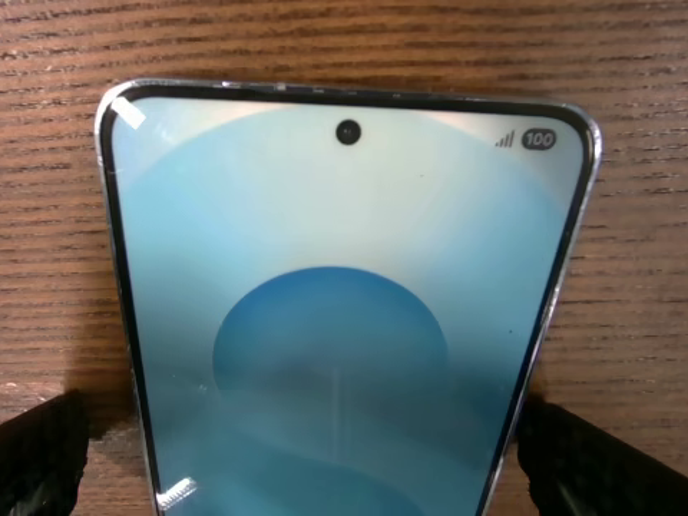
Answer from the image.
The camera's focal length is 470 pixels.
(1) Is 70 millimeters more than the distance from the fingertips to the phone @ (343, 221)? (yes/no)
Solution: Yes.
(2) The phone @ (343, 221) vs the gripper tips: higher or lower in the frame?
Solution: Higher.
